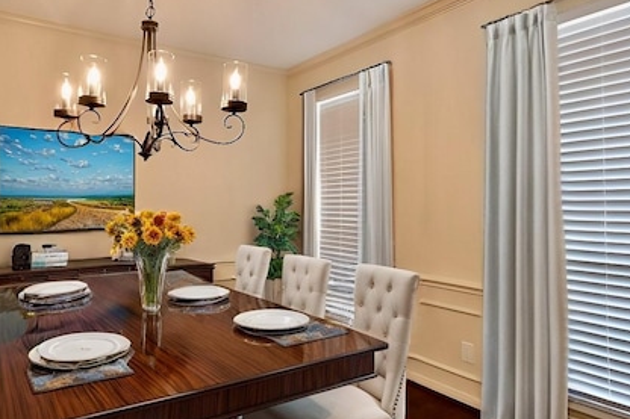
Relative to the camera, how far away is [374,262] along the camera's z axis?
3.77m

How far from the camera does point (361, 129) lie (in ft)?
12.9

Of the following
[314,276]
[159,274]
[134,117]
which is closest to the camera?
[159,274]

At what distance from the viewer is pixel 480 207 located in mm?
3118

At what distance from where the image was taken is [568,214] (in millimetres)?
2724

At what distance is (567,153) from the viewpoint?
2.72m

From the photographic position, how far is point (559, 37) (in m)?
2.74

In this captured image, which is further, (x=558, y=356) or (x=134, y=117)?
(x=134, y=117)

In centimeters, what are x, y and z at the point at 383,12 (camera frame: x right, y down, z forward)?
(52, -156, 353)

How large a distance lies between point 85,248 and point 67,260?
0.91 ft

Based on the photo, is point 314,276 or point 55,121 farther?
point 55,121

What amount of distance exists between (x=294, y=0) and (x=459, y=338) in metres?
2.70

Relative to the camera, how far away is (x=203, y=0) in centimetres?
313

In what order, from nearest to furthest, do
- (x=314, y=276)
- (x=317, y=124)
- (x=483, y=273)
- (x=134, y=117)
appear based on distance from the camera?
(x=314, y=276) < (x=483, y=273) < (x=134, y=117) < (x=317, y=124)

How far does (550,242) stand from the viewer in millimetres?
2649

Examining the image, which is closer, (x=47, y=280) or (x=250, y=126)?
(x=47, y=280)

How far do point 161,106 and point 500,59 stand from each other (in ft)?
6.92

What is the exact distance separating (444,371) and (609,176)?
1669 mm

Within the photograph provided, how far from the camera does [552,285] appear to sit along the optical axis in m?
2.66

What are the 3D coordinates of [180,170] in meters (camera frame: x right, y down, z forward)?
(-1.33, -0.39, 4.15)

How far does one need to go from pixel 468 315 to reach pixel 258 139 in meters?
2.69

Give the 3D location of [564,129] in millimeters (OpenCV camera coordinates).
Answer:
(1394, -466, 2733)

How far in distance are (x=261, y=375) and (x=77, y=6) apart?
3.18 m
